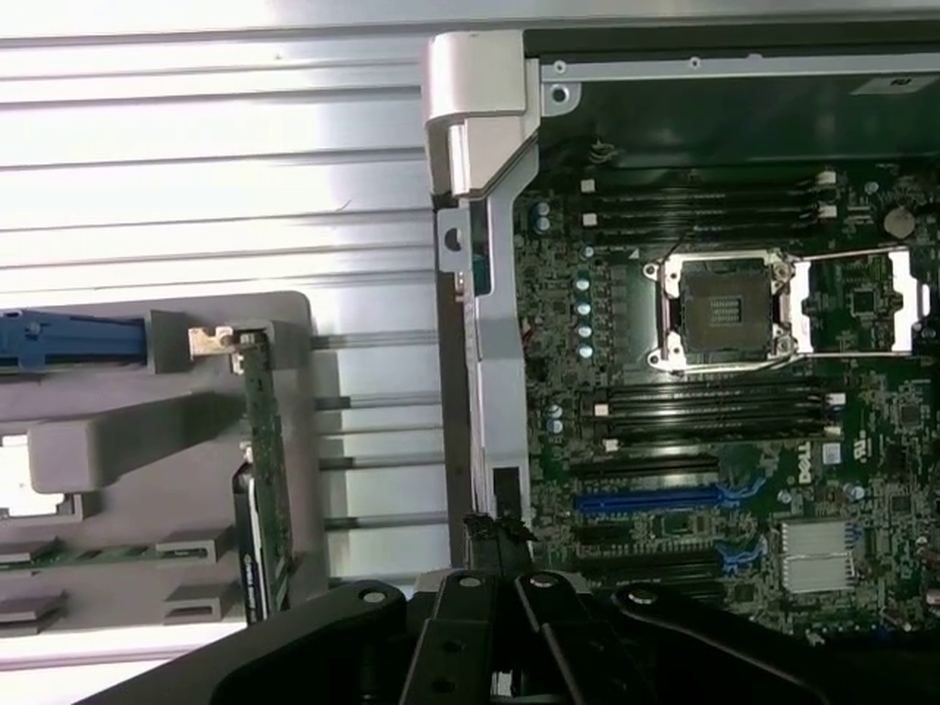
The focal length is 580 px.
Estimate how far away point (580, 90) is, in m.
0.213
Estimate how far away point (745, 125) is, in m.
0.286
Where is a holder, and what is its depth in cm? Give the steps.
Location: (132, 441)
Endpoints: (131, 407), (142, 466)
Apparent size = √((142 - 131)² + (466 - 407)²) = 60 px
True size ≈ 2.8 cm
Depth = focal length × true size / apparent size = 580 × 2.8 / 60 = 27.1 cm
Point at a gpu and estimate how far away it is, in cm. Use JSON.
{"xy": [265, 454], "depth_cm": 30.6}
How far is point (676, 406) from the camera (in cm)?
36.2
